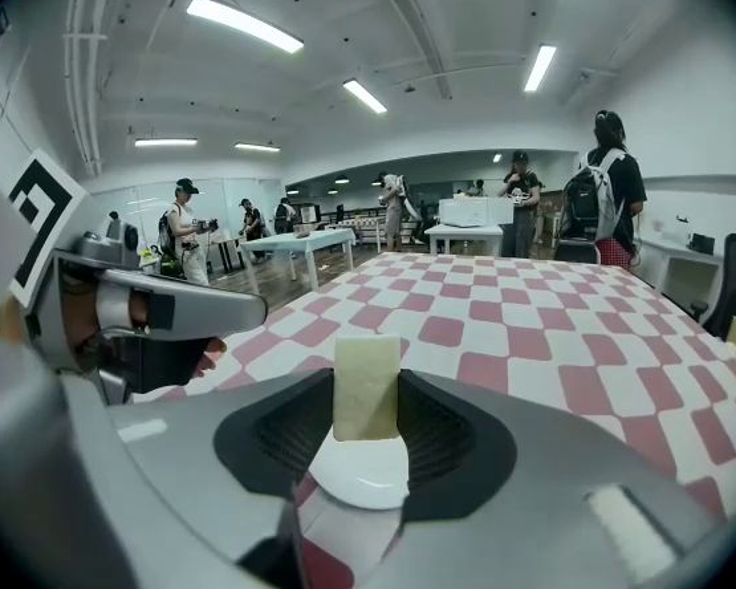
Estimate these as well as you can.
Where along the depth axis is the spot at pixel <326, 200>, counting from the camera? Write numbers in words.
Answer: five hundred seventy centimetres
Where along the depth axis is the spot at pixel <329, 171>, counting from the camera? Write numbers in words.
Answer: four hundred seventy-nine centimetres
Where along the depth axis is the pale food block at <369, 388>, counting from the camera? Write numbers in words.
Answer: eleven centimetres
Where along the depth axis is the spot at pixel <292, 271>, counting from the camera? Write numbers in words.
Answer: three hundred thirty-eight centimetres
